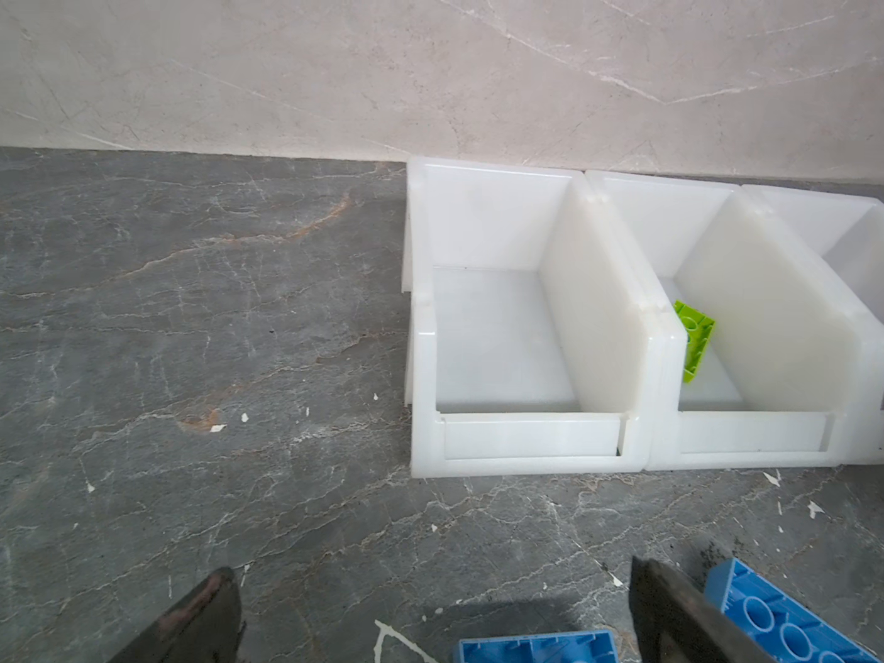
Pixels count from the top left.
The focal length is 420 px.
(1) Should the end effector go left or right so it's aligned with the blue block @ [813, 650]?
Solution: right
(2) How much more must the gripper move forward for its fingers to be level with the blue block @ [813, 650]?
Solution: Roughly 0.047 metres ahead of the tips.
